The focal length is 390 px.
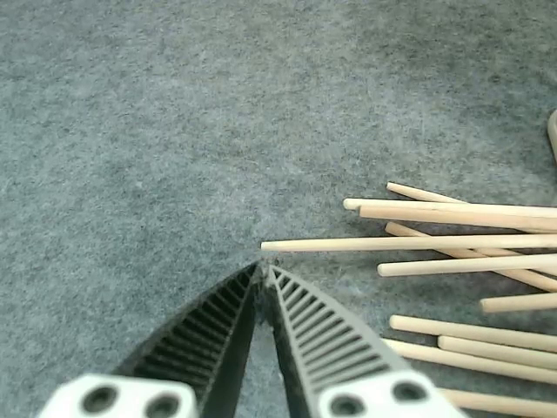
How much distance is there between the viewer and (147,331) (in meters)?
0.181

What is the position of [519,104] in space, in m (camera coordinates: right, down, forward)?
(0.130, -0.055, 0.213)

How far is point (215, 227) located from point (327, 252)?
5.9 centimetres

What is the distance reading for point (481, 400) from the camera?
14.8cm

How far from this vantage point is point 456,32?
247 millimetres

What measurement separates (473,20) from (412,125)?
0.095 metres

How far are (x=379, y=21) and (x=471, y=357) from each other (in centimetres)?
21.1

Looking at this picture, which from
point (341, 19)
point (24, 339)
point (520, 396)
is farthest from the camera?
point (341, 19)

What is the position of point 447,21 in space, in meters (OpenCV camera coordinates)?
(0.109, -0.119, 0.253)

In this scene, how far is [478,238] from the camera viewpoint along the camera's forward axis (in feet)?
0.566

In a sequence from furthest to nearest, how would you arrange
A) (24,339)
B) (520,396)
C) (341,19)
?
1. (341,19)
2. (24,339)
3. (520,396)

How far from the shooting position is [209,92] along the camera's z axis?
0.250 meters

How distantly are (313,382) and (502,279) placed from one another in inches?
5.05

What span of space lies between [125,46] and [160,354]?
0.857 ft

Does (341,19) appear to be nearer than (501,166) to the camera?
No

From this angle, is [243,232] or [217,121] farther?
[217,121]

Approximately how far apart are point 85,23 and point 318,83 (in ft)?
0.641

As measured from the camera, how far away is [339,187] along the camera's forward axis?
203mm

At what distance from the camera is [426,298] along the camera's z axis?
17.1 cm

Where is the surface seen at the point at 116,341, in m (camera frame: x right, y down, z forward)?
(-0.074, 0.062, 0.181)

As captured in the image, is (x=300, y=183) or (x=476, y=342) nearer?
(x=476, y=342)

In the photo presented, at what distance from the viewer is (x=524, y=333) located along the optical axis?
0.155 m

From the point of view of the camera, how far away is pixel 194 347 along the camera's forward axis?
8.9cm
